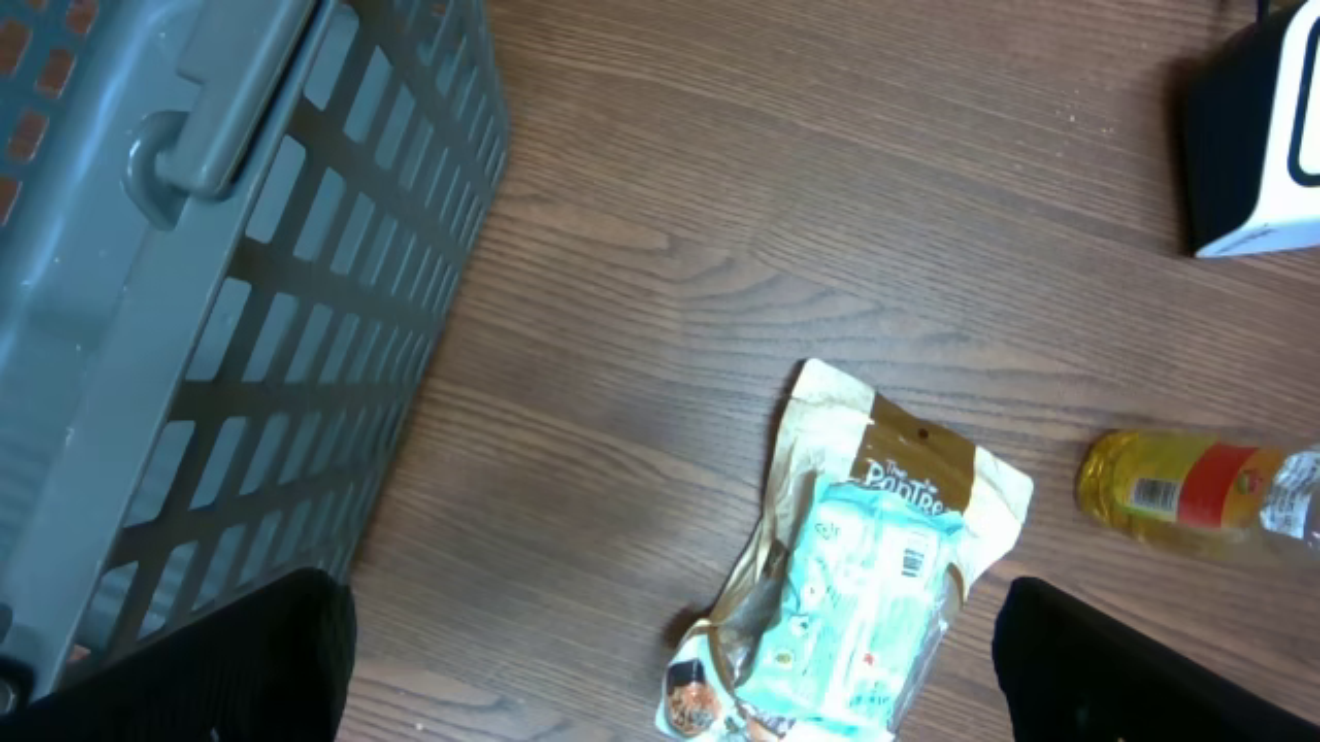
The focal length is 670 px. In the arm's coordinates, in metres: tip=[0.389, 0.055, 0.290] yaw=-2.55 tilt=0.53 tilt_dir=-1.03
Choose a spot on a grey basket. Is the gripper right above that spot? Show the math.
Grey basket: at (139, 380)
Going straight down, the gripper lands at: (645, 467)
Error right in the image: about -0.106 m
Error up in the image: about 0.034 m
Image right, in the arm's axes = (cos(yaw), sin(yaw)) = (cos(-2.55), sin(-2.55)) = (-0.830, -0.558)
Image up, in the arm's axes = (-sin(yaw), cos(yaw)) = (0.558, -0.830)
Move = error right * image right + error up * image up = -0.106 * (-0.830, -0.558) + 0.034 * (0.558, -0.830) = (0.107, 0.031) m
Target = tip + move = (0.389, 0.055) + (0.107, 0.031) = (0.496, 0.086) m
Length of the move = sqrt(0.107^2 + 0.031^2) = 0.111 m
Lined up (within 0.02 m)? 0.111 >= 0.02, so no
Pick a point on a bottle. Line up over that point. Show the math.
Bottle: at (1203, 495)
Going straight down, the gripper lands at: (645, 467)
Error right in the image: about 0.265 m
Error up in the image: about -0.007 m
Image right, in the arm's axes = (cos(yaw), sin(yaw)) = (cos(-2.55), sin(-2.55)) = (-0.830, -0.558)
Image up, in the arm's axes = (-sin(yaw), cos(yaw)) = (0.558, -0.830)
Move = error right * image right + error up * image up = 0.265 * (-0.830, -0.558) + (-0.007) * (0.558, -0.830) = (-0.224, -0.142) m
Target = tip + move = (0.389, 0.055) + (-0.224, -0.142) = (0.165, -0.087) m
Length of the move = sqrt((-0.224)^2 + (-0.142)^2) = 0.265 m
Lined up before the move (within 0.02 m)? 0.265 >= 0.02, so no
